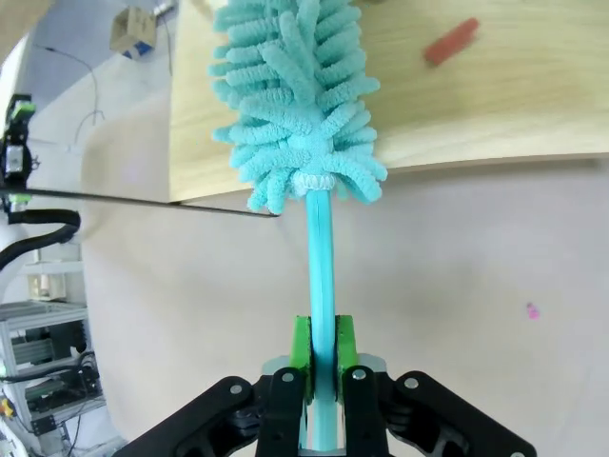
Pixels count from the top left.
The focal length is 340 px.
**Question:** Kindly provide the distance between the small red scrap at pixel column 452, row 43 and the duster at pixel column 294, row 94. Report lengths in cm.
**Answer:** The actual distance between the small red scrap at pixel column 452, row 43 and the duster at pixel column 294, row 94 is close to 11.0cm.

**Question:** Depth of pixel column 392, row 282 from the viewer in cm?
**Answer:** The picture puts pixel column 392, row 282 at a depth of 33.7cm.

**Question:** Does the duster at pixel column 294, row 94 fall at a range of less than 9.8cm from the camera? Reply YES or NO.
**Answer:** NO

